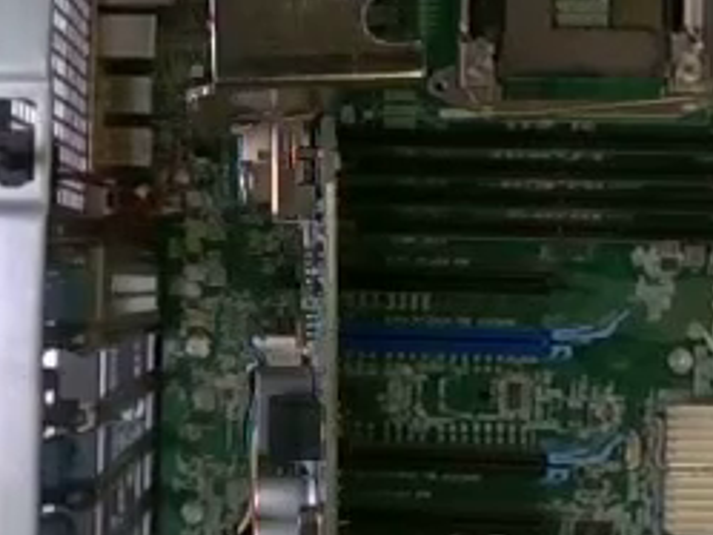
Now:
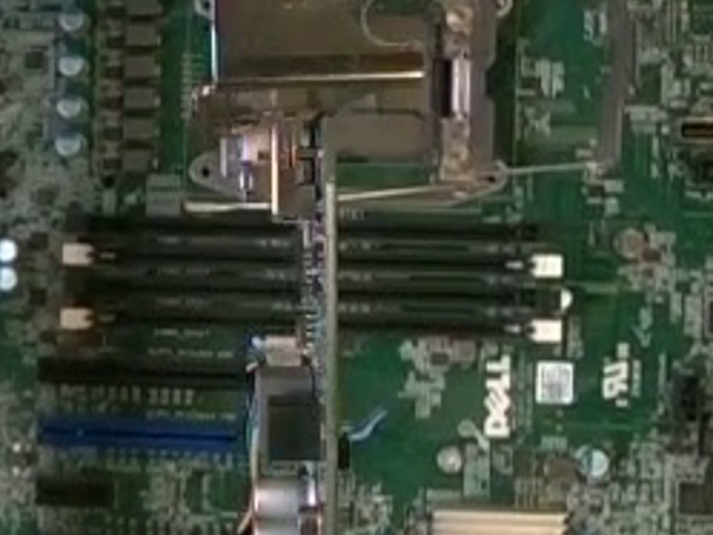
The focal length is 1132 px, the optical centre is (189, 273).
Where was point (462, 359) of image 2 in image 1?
[692, 263]
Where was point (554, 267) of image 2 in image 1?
out of view
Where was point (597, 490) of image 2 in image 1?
out of view
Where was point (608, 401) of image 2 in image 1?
out of view
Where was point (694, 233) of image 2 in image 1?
out of view
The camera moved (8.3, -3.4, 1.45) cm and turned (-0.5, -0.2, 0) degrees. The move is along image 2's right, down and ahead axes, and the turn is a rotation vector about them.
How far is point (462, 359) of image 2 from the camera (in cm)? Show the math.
Match in image 1: (692, 263)
Lens distortion: small
Corrected for the turn = (692, 263) rotated by (0.5, 0.2, 0) degrees = (697, 253)
Shift in x = 697 − 462 = 235 px
Pixels from centre = 697 − 189 = 508 px
Depth = (focal length × move right − pixels from centre × move ahead) / shift = (1132 × 8.3 − 508 × 1.45) / 235 = (9395.6 − 736.6) / 235 = 8659 / 235 = 36.8 cm
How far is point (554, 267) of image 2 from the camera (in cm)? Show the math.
Match in image 1: out of view, so can't triangulate
Depth by eye ≈ 34.2 cm
